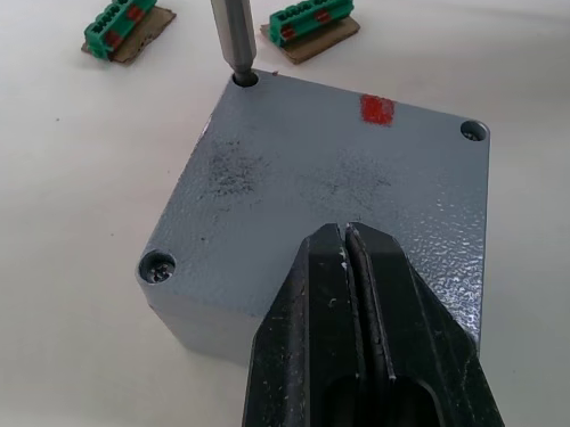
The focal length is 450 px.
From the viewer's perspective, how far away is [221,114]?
0.387 ft

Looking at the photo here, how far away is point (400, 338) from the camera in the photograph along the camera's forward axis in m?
0.063

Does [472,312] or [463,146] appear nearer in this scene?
[472,312]

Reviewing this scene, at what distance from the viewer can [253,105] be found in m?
0.120

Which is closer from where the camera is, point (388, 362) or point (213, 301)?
point (388, 362)

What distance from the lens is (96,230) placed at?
0.508ft

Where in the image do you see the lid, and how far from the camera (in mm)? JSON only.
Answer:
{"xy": [328, 196], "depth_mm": 107}

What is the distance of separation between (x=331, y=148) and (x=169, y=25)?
141 mm

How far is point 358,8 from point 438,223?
0.161m

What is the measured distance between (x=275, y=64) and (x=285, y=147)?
105mm

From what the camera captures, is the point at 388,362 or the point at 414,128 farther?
the point at 414,128

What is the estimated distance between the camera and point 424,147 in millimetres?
116

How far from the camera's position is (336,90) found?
124 millimetres

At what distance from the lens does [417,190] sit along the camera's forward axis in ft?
0.359

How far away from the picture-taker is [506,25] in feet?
0.723

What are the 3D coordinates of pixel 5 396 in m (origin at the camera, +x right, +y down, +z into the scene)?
(-0.079, 0.052, 0.129)

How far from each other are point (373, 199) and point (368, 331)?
1.74 inches

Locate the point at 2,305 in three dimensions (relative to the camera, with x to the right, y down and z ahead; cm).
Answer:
(-8.7, 2.9, 14.2)
